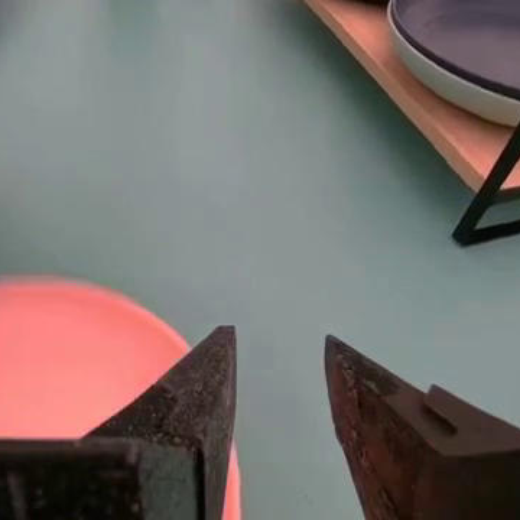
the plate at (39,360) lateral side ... left
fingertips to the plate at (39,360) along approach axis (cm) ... 9.1
